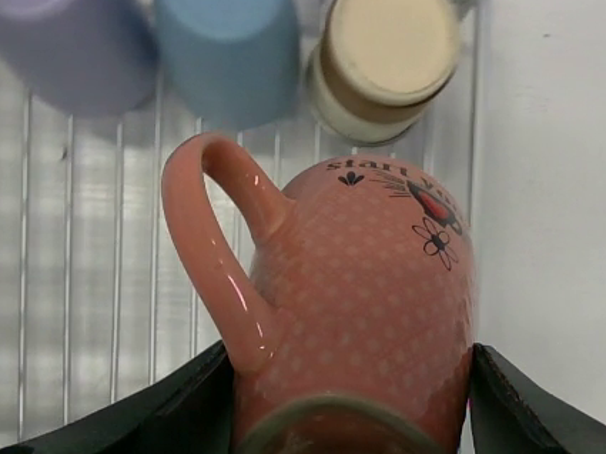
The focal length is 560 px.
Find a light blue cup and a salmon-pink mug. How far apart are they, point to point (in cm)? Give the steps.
Light blue cup: at (226, 13), depth: about 23.1 cm
Salmon-pink mug: at (345, 330), depth: about 11.4 cm
Difference across the image: about 13.6 cm
Depth difference = 23.1 - 11.4 = 11.7 cm
Total distance = sqrt(difference across the image^2 + depth difference^2) = sqrt(13.6^2 + 11.7^2) = 17.9 cm
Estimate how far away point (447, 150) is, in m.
0.411
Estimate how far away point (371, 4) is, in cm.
26.2
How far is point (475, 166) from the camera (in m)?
0.407
